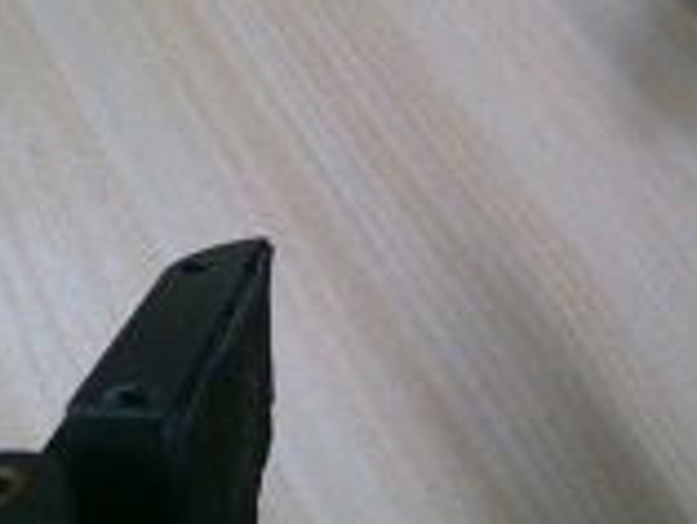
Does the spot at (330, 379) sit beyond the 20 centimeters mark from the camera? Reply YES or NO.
NO.
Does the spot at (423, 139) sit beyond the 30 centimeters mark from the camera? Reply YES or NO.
NO.
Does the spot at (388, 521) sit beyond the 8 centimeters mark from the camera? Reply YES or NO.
YES.
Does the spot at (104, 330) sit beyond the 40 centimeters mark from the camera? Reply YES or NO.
NO.
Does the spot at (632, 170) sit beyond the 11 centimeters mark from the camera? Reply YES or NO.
YES.
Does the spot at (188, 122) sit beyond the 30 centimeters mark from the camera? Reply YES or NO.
NO.
